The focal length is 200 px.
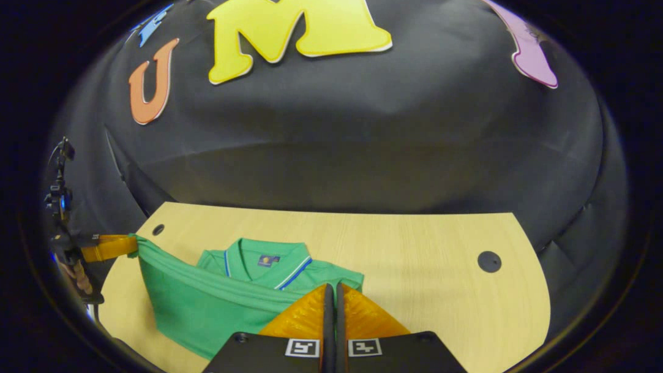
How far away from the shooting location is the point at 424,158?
321mm

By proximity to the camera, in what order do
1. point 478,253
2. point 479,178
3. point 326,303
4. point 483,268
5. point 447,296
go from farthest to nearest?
point 479,178 → point 478,253 → point 483,268 → point 447,296 → point 326,303

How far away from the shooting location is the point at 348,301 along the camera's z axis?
10.5cm

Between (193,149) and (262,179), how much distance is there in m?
0.21

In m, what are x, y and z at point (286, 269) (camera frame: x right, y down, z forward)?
(-0.077, 0.159, 0.301)

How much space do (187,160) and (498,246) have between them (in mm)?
771

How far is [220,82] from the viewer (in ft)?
0.97

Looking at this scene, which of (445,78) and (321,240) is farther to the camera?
(321,240)

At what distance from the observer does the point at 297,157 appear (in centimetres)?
36.7

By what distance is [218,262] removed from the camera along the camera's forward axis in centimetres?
31.7

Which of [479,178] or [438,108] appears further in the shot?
[479,178]

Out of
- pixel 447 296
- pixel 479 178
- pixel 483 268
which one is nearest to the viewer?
pixel 447 296

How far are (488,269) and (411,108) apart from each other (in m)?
0.34

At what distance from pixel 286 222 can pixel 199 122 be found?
335 millimetres

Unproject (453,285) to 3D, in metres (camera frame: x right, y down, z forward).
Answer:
(0.197, 0.175, 0.232)

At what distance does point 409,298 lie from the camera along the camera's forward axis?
9.11 inches

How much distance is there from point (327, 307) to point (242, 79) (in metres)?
0.40

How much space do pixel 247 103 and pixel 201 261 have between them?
0.37 metres

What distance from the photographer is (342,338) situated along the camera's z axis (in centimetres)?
6.5

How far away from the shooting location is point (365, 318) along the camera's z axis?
0.08 m

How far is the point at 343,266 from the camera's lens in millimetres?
305

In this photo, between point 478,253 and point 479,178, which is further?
point 479,178

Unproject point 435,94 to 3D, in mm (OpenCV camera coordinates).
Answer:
(162, -168, 248)
